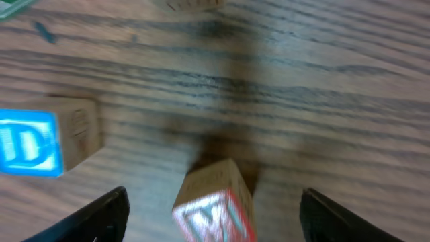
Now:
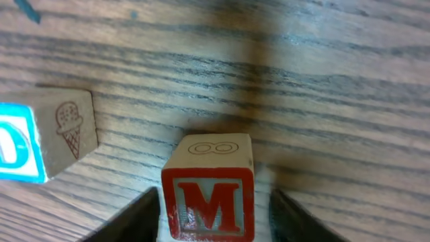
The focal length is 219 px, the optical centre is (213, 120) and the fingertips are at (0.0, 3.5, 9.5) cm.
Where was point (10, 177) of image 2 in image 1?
[28, 173]
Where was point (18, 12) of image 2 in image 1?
[36, 35]
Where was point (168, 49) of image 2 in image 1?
[163, 66]
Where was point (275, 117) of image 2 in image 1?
[250, 121]
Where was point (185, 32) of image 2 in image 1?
[176, 53]
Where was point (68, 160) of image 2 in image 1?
[77, 159]
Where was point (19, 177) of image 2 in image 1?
[37, 172]
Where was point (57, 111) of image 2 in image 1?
[71, 117]
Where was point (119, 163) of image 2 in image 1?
[120, 163]
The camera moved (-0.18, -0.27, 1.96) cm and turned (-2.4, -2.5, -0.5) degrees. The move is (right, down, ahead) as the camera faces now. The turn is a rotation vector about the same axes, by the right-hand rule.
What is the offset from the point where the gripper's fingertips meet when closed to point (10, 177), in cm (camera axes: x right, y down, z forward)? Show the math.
Match in image 1: (28, 173)
Lens distortion: small
With the camera's turn undone = (28, 173) rotated by (2.4, 2.5, 0.5) degrees = (45, 160)
Shift in x = 45 − 10 = 35 px
Pixels from centre = 45 − 213 = -168 px
Depth = (focal length × move right − pixels from centre × move ahead) / shift = (219 × (-0.18) − (-168) × 1.96) / 35 = (-39.42 − (-329.28)) / 35 = 289.86 / 35 = 8.3 cm
Right of the camera = (x − centre x) × depth / focal length = (10 − 213) × 8.3 / 219 = -7.7 cm
Down from the camera = (y − centre y) × depth / focal length = (177 − 120) × 8.3 / 219 = 2.2 cm
Offset = (right, down, depth) − fingertips = (-7.7, 2.2, 8.3) − (0.0, 3.5, 9.5) = (-7.7, -1.3, -1.2) cm
Is that point where the fingertips would close? no
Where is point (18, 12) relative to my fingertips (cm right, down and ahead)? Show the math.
Match in image 1: (36, 35)
Lens distortion: small
With the camera's turn undone = (36, 35) rotated by (2.4, 2.5, 0.5) degrees = (49, 26)
Shift in x = 49 − 18 = 31 px
Pixels from centre = 49 − 213 = -164 px
Depth = (focal length × move right − pixels from centre × move ahead) / shift = (219 × (-0.18) − (-164) × 1.96) / 31 = (-39.42 − (-321.44)) / 31 = 282.02 / 31 = 9.1 cm
Right of the camera = (x − centre x) × depth / focal length = (18 − 213) × 9.1 / 219 = -8.1 cm
Down from the camera = (y − centre y) × depth / focal length = (12 − 120) × 9.1 / 219 = -4.5 cm
Offset = (right, down, depth) − fingertips = (-8.1, -4.5, 9.1) − (0.0, 3.5, 9.5) = (-8.1, -8.0, -0.4) cm
Is that point where the fingertips would close? no
